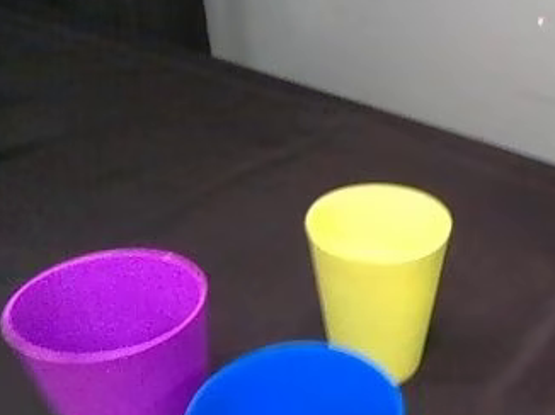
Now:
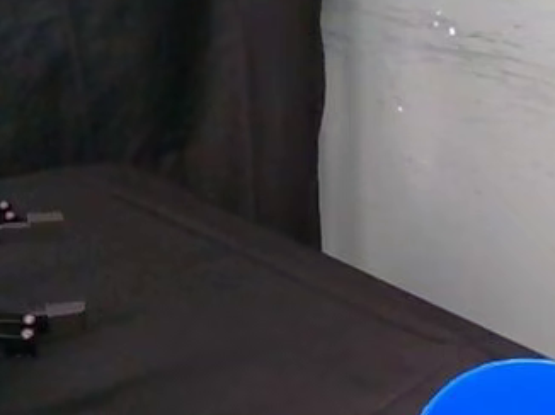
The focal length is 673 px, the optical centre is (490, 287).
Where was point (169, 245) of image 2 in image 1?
[59, 51]
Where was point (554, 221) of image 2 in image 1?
[435, 39]
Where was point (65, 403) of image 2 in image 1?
out of view
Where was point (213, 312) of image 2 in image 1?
[114, 97]
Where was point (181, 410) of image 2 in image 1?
[97, 159]
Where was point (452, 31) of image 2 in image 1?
out of view
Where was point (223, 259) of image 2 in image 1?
[117, 61]
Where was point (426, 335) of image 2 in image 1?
[318, 111]
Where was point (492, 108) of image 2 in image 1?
out of view
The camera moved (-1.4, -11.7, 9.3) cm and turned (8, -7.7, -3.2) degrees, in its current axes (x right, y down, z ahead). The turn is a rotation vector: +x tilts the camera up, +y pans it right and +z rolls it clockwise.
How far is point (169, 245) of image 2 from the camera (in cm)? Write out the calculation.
Match in image 1: (59, 51)
Lens distortion: too large to triangulate
Estimated depth ≈ 64.2 cm
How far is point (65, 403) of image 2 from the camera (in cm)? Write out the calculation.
Match in image 1: out of view, so can't triangulate
Estimated depth ≈ 43.0 cm
